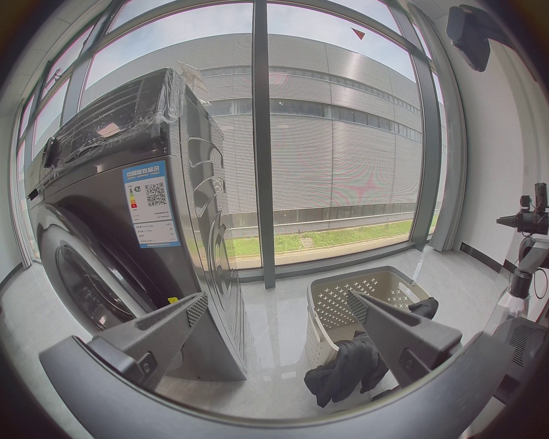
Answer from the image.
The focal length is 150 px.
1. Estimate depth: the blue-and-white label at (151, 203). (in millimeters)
152
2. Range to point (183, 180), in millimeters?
176
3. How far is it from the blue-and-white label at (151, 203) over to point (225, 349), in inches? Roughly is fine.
14
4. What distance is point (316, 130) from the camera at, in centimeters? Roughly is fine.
76
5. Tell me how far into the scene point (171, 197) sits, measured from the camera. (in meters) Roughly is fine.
0.16
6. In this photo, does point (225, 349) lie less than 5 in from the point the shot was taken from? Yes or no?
No.
